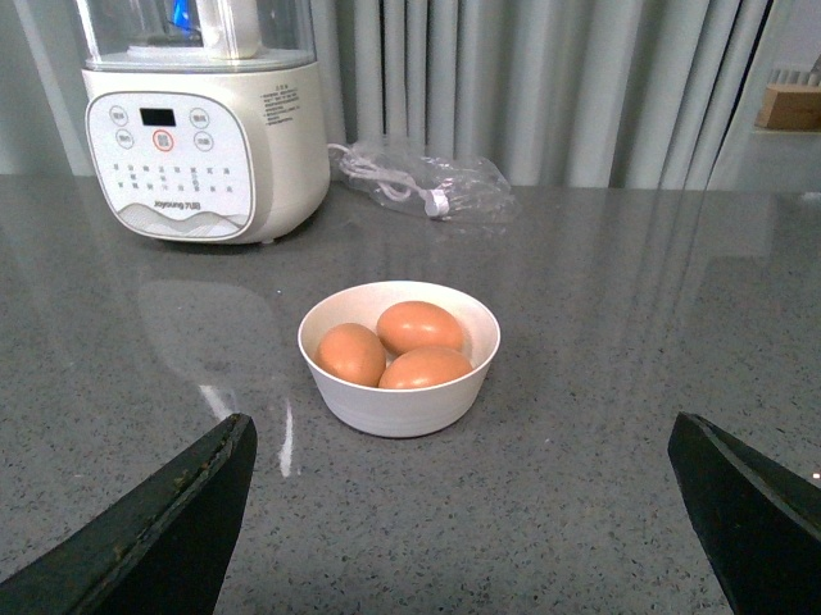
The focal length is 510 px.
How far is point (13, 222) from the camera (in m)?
0.591
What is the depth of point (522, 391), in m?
0.327
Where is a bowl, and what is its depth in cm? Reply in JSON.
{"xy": [386, 413], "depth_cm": 26.9}
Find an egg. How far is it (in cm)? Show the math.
Location: (349, 351)
Endpoints: (321, 338), (384, 366)
Size in the image = √((384 - 321)² + (366 - 338)²) = 69 px
Real size ≈ 4.2 cm
Depth = focal length · real size / size in the image = 510 · 4.2 / 69 = 31.0 cm
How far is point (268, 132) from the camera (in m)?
0.451
